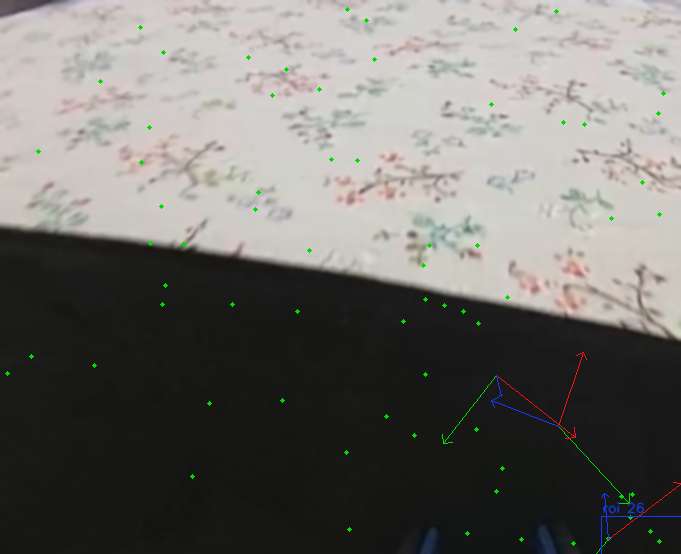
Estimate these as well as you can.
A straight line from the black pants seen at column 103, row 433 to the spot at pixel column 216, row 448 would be 33 mm long.
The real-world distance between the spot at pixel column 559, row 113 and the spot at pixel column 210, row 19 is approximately 301 mm.
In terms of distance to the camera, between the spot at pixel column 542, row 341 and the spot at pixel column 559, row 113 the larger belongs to the spot at pixel column 559, row 113.
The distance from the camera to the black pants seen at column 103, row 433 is 184 mm.
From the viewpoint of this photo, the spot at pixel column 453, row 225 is 266 mm away.
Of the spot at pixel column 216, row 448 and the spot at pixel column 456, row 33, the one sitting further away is the spot at pixel column 456, row 33.
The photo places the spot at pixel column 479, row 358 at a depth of 202 mm.
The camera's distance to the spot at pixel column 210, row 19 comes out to 531 mm.
